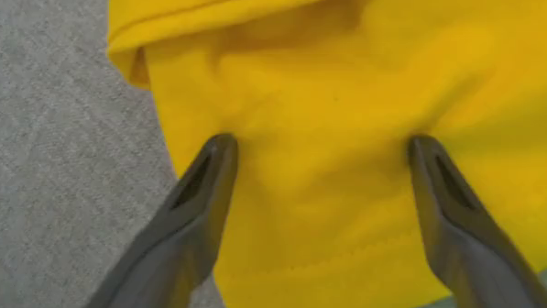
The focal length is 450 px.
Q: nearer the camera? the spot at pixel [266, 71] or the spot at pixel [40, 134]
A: It looks like the spot at pixel [266, 71] is nearer.
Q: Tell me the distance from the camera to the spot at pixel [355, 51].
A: Maybe 0.103 m.
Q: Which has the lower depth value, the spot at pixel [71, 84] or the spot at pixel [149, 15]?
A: The spot at pixel [149, 15], it seems.
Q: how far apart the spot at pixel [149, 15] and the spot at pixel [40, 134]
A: Roughly 0.049 m.
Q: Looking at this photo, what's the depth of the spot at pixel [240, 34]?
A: Maybe 0.106 m.
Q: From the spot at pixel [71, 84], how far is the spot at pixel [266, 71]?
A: 0.053 m or so.
